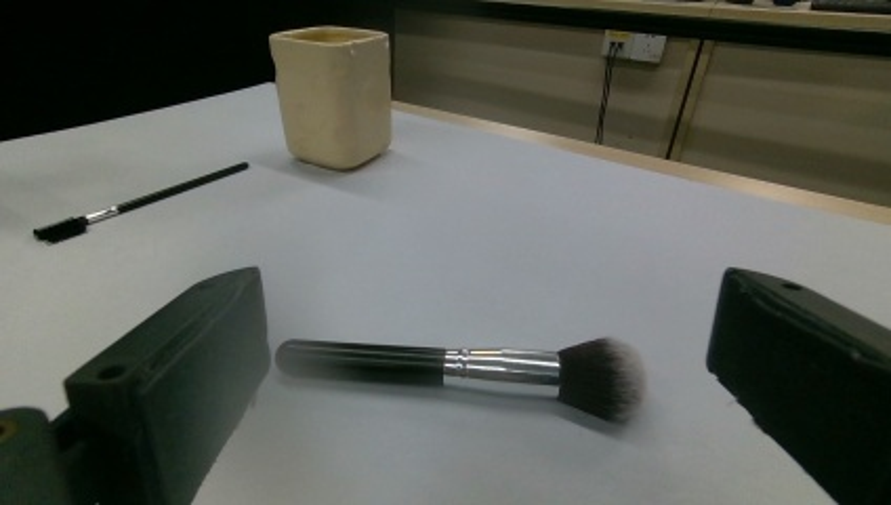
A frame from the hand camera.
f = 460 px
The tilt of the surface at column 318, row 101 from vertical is 1 degree.
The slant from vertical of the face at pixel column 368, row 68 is 1 degree.
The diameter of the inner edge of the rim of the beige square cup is 3.2 inches.
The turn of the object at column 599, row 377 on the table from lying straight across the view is 9 degrees.
